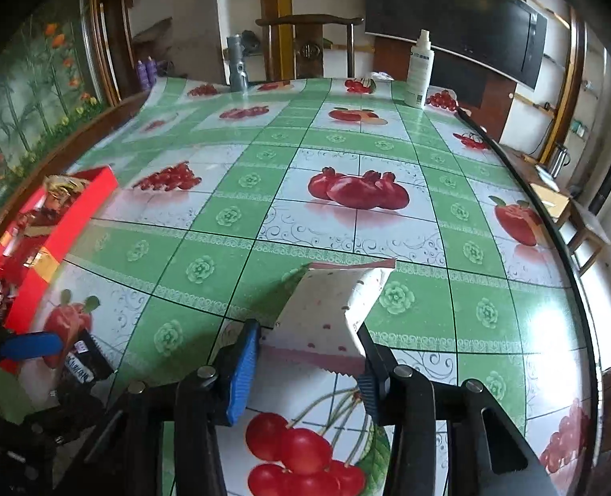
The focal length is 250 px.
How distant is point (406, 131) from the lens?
1.004 feet

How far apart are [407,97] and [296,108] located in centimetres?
23.5

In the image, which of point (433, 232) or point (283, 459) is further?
point (433, 232)

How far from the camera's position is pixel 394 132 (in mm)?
299

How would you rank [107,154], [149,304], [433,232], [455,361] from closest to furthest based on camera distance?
1. [455,361]
2. [149,304]
3. [433,232]
4. [107,154]

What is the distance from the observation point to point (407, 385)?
0.065m

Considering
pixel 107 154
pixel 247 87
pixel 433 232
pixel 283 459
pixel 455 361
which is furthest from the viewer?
pixel 247 87

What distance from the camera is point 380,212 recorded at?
0.611 feet

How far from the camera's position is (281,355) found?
0.102 meters

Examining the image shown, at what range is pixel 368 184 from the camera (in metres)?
0.211

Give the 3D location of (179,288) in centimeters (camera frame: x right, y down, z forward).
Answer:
(-8.2, 2.5, 14.4)

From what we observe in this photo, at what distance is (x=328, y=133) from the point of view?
286 millimetres

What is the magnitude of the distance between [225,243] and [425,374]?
0.498 ft

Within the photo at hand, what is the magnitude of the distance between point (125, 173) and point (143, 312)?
0.237 m

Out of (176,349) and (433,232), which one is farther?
(433,232)

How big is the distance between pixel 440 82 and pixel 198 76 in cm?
159.4

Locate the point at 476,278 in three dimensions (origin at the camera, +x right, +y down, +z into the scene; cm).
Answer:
(12.1, 2.0, 14.3)

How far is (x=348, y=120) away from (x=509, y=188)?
0.242 metres

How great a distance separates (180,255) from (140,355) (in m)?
0.077

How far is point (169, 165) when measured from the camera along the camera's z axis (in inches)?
9.91

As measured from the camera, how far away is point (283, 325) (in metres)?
0.107

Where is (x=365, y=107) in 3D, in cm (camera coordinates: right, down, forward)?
(10.4, -24.8, 37.5)
